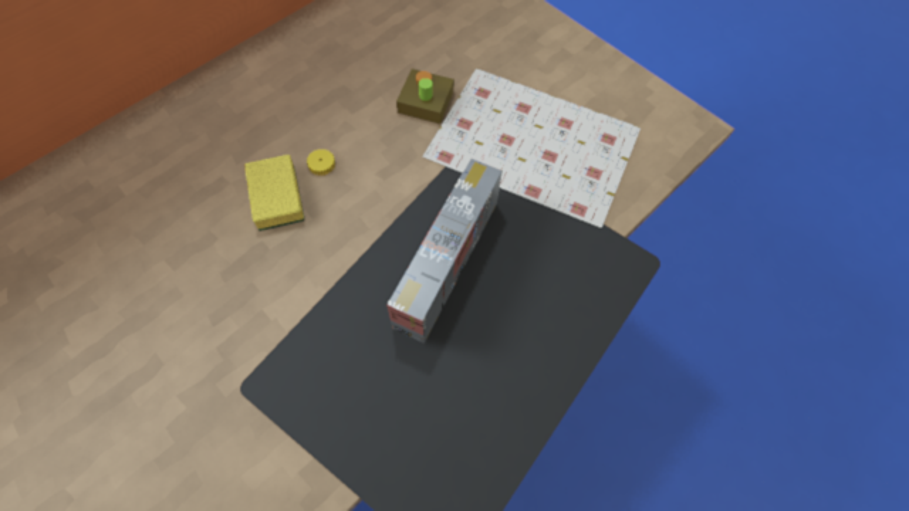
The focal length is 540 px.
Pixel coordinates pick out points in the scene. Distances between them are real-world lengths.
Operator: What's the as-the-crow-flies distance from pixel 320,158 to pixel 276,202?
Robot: 0.106 metres
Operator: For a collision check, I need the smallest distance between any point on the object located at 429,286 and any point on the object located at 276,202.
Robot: 0.196 metres
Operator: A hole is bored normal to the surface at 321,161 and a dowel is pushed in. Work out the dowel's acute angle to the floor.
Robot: 89°
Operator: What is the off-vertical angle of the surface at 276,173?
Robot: 90°
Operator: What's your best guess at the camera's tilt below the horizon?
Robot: 63°
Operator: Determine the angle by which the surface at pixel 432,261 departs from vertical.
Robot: 90°
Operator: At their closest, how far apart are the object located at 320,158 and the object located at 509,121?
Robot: 0.137 metres
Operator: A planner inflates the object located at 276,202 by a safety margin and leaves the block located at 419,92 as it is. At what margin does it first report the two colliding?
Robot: 0.190 metres
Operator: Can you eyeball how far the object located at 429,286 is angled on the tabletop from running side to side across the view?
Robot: 65°
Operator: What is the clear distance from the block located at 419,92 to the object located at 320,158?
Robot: 0.134 metres
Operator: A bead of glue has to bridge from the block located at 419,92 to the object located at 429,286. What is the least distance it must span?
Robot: 0.140 metres
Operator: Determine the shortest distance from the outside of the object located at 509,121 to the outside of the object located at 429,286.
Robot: 0.030 metres
